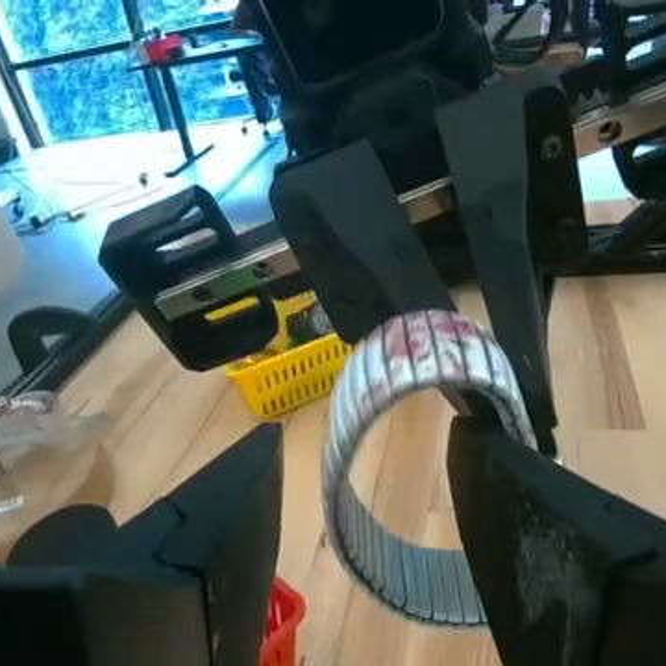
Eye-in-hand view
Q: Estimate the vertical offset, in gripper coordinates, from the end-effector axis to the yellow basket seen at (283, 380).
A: 5.0 inches down.
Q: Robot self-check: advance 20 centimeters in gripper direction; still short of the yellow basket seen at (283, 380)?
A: Yes.
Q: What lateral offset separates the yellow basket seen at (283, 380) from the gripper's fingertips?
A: 1.5 inches to the left.
